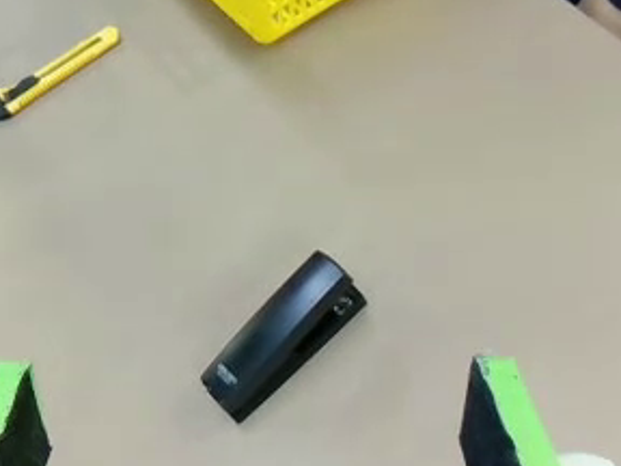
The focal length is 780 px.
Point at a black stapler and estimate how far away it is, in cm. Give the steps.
Location: (320, 298)
Edge pixels: (218, 400), (346, 272)
Size in the image = sqrt((346 - 218)^2 + (400 - 272)^2) = 181 px
Physical size: about 11.3 cm
Depth = focal length * physical size / size in the image = 780 * 11.3 / 181 = 48.7 cm
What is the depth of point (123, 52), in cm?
71.8
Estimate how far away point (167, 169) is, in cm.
62.4
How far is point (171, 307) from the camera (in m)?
0.546
